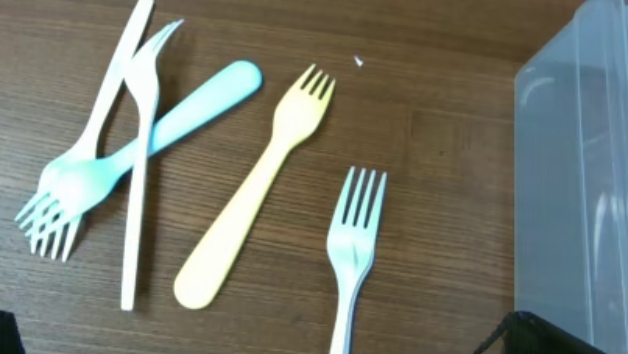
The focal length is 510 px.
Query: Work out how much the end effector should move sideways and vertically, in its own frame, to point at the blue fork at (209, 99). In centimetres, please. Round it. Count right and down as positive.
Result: [-3, 3]
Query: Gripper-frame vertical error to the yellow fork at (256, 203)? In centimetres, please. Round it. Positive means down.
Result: 7
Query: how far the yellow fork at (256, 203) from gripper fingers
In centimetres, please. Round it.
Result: 19
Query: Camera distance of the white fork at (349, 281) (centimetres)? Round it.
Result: 27
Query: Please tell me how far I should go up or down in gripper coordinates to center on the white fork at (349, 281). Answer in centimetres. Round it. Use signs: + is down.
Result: 11
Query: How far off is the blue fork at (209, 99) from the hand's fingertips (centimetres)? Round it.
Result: 21
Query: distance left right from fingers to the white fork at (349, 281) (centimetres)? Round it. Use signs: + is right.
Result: 5
